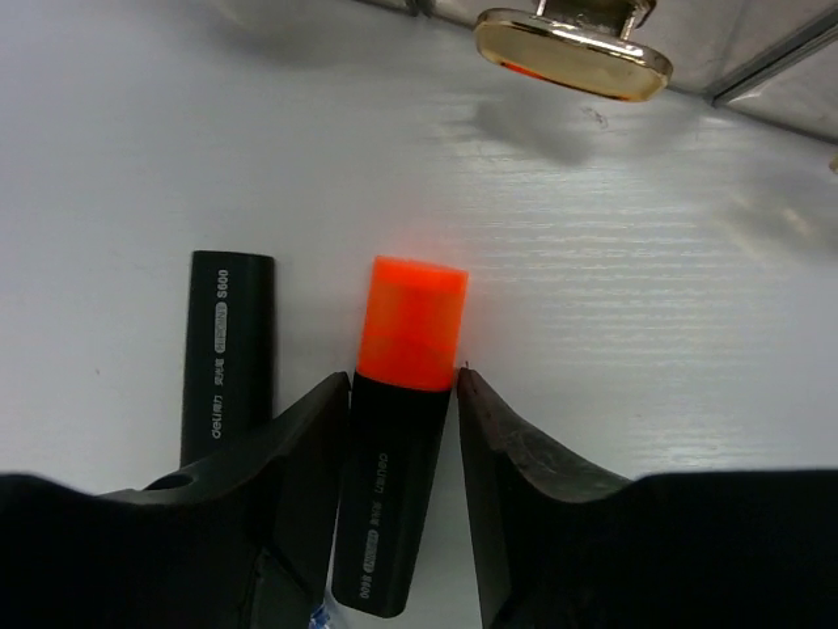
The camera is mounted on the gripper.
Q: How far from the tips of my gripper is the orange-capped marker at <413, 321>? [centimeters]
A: 2.6 cm
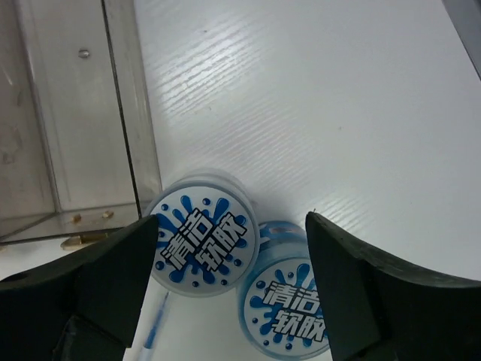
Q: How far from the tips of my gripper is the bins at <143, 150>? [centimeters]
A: 10.1 cm
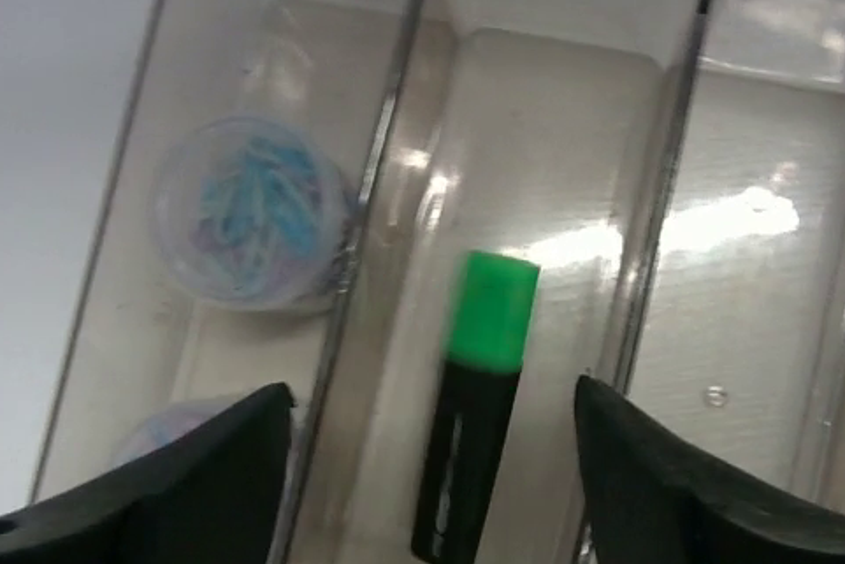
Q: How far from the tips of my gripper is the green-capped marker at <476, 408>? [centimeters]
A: 7.7 cm
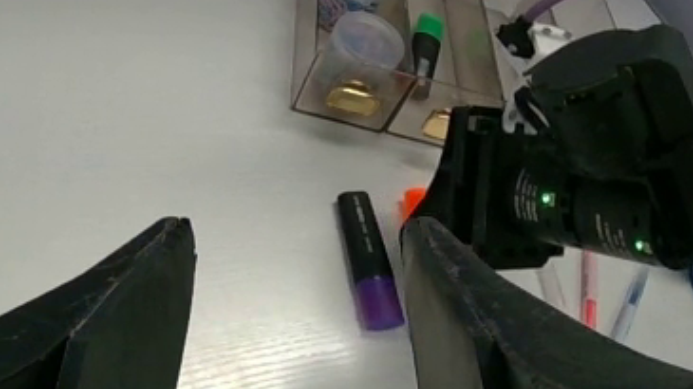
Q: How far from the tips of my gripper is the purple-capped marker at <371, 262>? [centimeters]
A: 34.9 cm
